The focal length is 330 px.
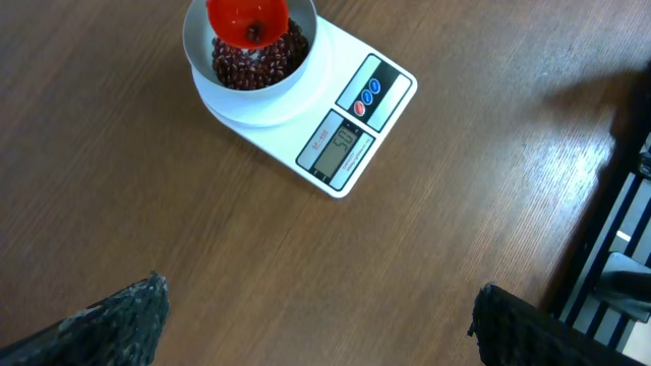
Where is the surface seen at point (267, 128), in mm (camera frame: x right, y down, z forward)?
(-60, -56, 335)

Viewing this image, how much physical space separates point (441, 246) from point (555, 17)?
28.9 centimetres

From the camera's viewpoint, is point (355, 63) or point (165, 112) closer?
point (355, 63)

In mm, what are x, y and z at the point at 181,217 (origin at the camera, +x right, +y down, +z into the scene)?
(-155, 36, 353)

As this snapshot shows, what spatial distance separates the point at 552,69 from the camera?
35.8 centimetres

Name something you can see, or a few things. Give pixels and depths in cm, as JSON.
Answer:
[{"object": "display", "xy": [341, 153], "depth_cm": 33.7}]

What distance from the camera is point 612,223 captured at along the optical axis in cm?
31.5

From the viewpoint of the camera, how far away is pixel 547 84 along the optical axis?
0.356 m

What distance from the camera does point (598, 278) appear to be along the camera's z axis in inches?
11.93

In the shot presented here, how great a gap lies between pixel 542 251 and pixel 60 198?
51.7 cm

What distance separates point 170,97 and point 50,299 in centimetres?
25.1

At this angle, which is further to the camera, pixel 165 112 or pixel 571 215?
pixel 165 112

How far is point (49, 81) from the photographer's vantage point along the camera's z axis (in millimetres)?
387

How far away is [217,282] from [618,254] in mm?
389

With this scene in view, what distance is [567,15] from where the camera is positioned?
36.7 centimetres

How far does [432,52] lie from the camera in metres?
0.368

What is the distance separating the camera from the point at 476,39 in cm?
36.8

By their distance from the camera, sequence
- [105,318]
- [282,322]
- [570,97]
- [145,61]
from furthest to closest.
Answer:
[145,61]
[570,97]
[282,322]
[105,318]
